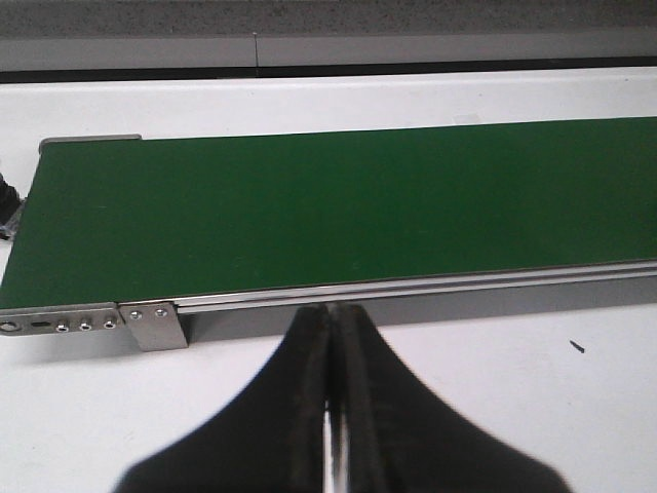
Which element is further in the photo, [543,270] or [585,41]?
[585,41]

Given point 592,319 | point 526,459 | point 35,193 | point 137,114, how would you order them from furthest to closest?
point 137,114 → point 592,319 → point 35,193 → point 526,459

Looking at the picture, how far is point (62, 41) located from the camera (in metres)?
0.518

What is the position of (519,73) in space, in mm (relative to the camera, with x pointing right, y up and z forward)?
(228, 180, 608)

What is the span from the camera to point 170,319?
0.341 m

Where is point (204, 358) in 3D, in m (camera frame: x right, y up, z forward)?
(-0.092, -0.100, 0.374)

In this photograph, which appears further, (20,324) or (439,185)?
(439,185)

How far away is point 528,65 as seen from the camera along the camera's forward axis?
2.005 ft

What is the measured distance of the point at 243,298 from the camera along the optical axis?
0.337 metres

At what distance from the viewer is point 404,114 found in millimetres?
552

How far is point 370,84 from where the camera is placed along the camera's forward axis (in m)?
0.582

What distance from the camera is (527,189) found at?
1.314ft

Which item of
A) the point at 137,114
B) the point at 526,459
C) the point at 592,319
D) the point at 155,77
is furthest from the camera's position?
the point at 155,77

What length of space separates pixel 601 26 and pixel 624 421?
42.6 cm

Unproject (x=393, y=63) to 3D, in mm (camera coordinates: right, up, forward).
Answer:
(75, 187, 589)

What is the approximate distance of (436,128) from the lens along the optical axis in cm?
43.9

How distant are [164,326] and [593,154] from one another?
14.49 inches

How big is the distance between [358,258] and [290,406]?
28.1 centimetres

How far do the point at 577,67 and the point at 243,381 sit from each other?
541 mm

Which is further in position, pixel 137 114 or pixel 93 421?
pixel 137 114

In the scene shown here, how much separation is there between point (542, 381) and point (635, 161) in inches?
7.89

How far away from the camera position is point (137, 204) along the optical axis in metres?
0.373

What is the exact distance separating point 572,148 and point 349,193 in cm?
19.9
